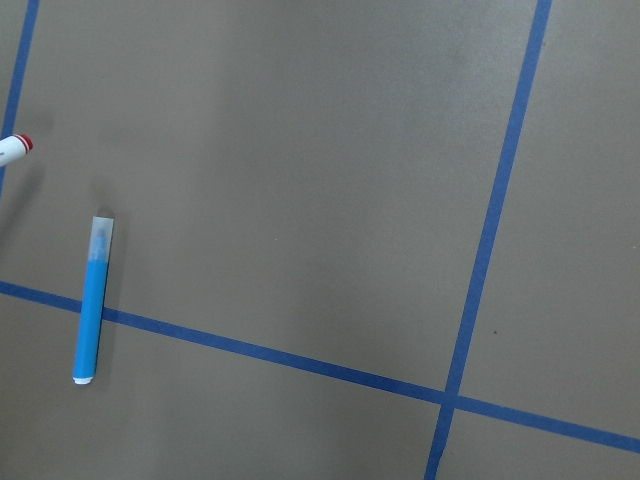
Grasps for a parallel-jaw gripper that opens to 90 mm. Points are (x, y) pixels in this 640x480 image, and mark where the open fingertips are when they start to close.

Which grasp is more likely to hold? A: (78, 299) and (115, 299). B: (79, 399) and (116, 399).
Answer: A

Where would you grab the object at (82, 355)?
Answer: [[76, 296], [117, 302]]

